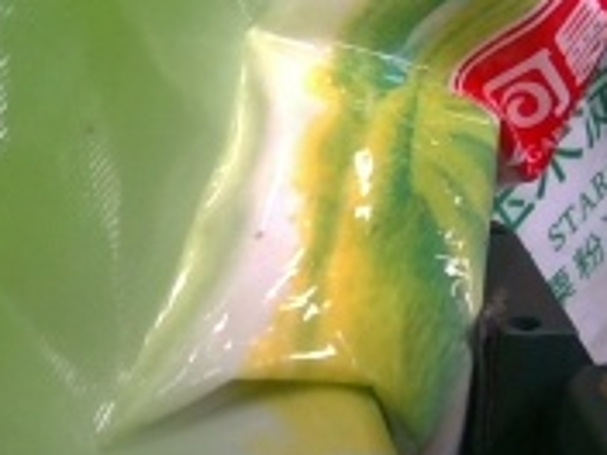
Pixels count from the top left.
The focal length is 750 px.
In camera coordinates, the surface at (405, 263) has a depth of 72 mm.
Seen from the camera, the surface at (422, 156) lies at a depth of 77 mm.
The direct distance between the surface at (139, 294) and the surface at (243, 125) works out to 20 mm.
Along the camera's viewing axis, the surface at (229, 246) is 72 mm out.
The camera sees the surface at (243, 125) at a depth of 76 mm.
